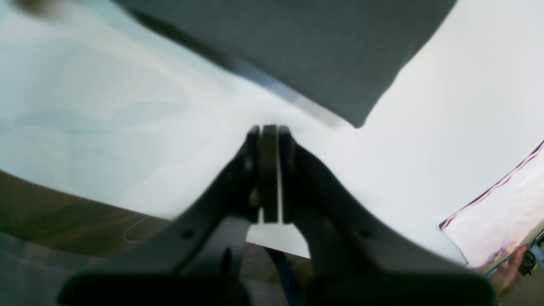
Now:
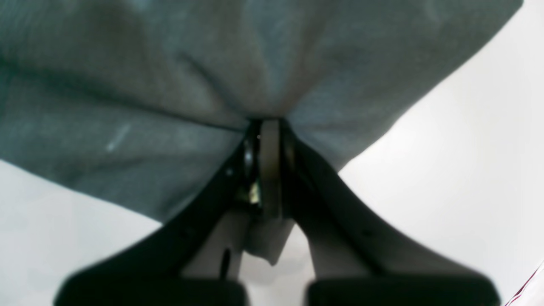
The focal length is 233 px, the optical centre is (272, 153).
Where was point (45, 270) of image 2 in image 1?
[63, 101]
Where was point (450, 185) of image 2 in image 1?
[485, 22]
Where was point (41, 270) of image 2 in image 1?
[58, 100]
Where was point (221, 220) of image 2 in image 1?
on the gripper
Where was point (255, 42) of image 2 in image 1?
out of view
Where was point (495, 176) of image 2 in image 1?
[529, 16]
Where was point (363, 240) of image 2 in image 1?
on the gripper
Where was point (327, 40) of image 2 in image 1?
out of view
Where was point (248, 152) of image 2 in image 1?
on the gripper
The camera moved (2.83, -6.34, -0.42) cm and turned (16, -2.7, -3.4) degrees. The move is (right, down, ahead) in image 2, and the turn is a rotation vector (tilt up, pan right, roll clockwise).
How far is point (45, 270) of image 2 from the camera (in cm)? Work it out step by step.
Match in image 1: (63, 101)
Lens distortion: small
With the camera's turn undone = (63, 101) rotated by (-16, 2.7, 3.4) degrees = (89, 156)
Parallax in y = 156 - 270 = -114 px
Pixels from centre = 156 - 153 = 3 px
Depth = (focal length · move down - pixels from centre · move ahead) / parallax = (233 · (-6.34) - 3 · (-0.42)) / (-114) = (-1477.22 - (-1.26)) / (-114) = -1475.96 / (-114) = 12.9 cm
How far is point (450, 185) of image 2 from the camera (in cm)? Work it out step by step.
Match in image 1: (485, 22)
Lens distortion: small
With the camera's turn undone = (485, 22) rotated by (-16, 2.7, 3.4) degrees = (488, 106)
Parallax in y = 106 - 185 = -79 px
Pixels from centre = 106 - 153 = -47 px
Depth = (focal length · move down - pixels from centre · move ahead) / parallax = (233 · (-6.34) - (-47) · (-0.42)) / (-79) = (-1477.22 - 19.74) / (-79) = -1496.96 / (-79) = 18.9 cm
